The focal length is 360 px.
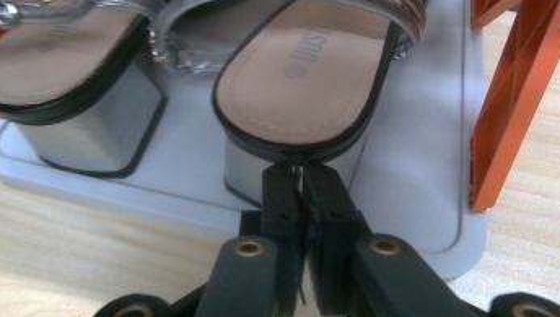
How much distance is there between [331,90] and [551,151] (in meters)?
0.120

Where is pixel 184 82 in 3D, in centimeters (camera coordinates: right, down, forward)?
(-5.1, -4.1, 18.7)

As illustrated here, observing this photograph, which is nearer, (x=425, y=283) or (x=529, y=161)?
(x=425, y=283)

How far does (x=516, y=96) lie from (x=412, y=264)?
8.8 centimetres

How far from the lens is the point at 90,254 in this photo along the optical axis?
152 millimetres

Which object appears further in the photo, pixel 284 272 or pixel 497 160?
pixel 497 160

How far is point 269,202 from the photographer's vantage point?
81 mm

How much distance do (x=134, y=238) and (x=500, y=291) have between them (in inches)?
5.94

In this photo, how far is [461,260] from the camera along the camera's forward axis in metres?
0.131

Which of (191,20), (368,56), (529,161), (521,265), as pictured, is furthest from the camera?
(191,20)

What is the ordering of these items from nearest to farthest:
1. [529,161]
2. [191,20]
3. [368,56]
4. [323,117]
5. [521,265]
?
[323,117] < [368,56] < [521,265] < [529,161] < [191,20]

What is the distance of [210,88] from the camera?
183 millimetres

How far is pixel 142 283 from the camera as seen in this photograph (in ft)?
0.473

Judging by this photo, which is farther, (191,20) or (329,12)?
(191,20)

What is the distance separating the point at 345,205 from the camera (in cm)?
7.8

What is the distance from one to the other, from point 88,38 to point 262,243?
0.379 feet

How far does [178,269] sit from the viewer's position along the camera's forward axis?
0.481 ft

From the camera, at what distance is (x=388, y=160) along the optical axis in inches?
6.09

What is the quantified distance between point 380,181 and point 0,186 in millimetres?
184

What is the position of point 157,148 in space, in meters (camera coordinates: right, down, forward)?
(-0.059, -0.005, 0.166)

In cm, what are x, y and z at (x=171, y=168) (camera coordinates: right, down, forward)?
(-5.0, 0.5, 16.0)

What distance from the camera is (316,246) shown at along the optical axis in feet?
0.253
